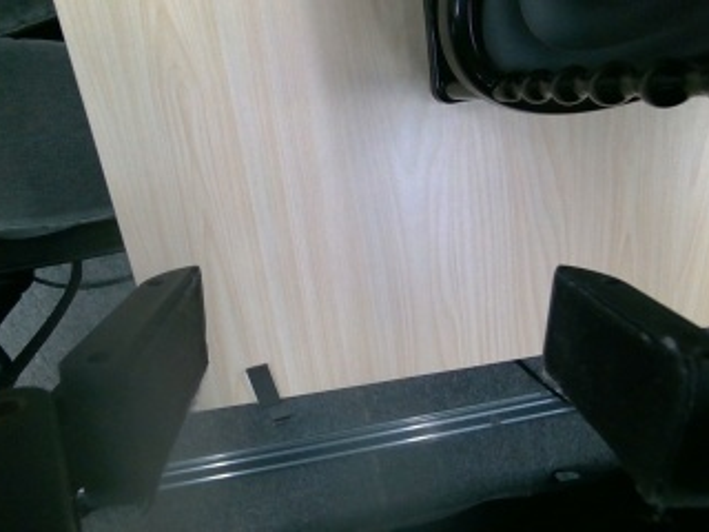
Input: Work out whether the point at column 696, row 462 or the point at column 353, row 271 is the more distant one. Reply in plain English.
Output: Looks like the point at column 353, row 271.
Input: Looking at this photo, what's the depth of the point at column 461, row 202? Measure in centimeters. Roughly is fine. Reply in plain English.
Output: 41 cm or so.
Input: Which is closer to the camera if you compare the point at column 127, row 313 and the point at column 435, row 315? Reply in plain English.
Output: It's the point at column 127, row 313.
Input: What is the distance between the point at column 461, row 202 and the point at column 353, row 271, measured point to point? Measure in centimeters. Roughly is fine. Reply in plain English.
Output: Estimated: 11 cm.
Input: distance from camera to the point at column 701, row 140? Measure in centimeters. Roughly is fine. Reply in plain English.
Output: I'd estimate 41 cm.
